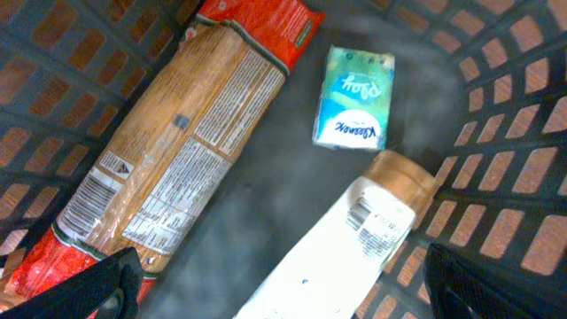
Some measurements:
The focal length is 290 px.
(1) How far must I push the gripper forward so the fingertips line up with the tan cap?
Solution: Approximately 10.4 cm.
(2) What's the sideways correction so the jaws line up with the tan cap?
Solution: Right by 7.6 cm.
